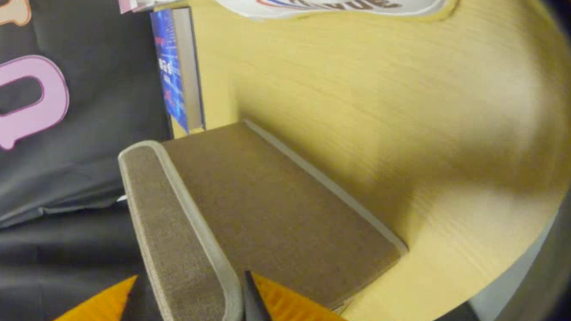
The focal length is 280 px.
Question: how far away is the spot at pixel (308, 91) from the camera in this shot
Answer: 10.8 inches

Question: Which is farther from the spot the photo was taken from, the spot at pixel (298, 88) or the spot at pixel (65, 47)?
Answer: The spot at pixel (65, 47)

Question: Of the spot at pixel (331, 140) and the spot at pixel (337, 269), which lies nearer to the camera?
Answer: The spot at pixel (337, 269)

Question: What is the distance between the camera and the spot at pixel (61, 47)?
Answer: 21.8 inches

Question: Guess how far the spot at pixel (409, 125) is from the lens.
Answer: 7.6 inches

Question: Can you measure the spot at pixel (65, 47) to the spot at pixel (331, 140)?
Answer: 31.7 inches

